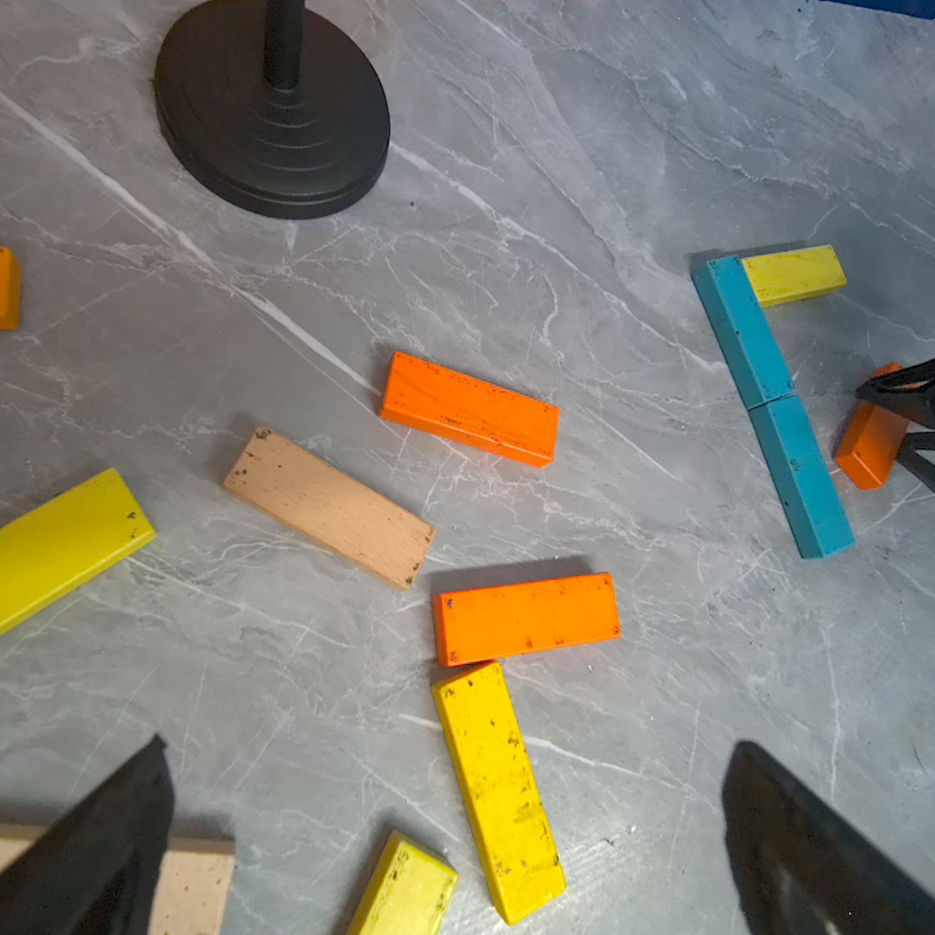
Input: width of the orange block at [440, 402]? No need to be exact.
Output: Around 31 mm
Input: What would a ruler say the orange block at [440, 402] is, lengthwise? No need to be exact.
Output: Around 88 mm
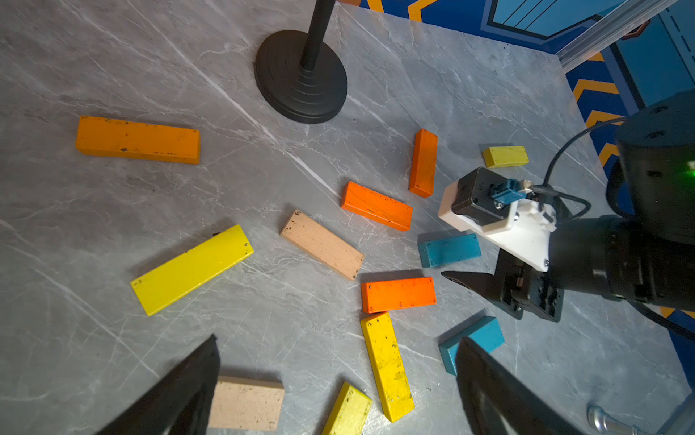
Input: width of the yellow bar at [165, 284]? No need to be exact.
Output: Around 29 mm
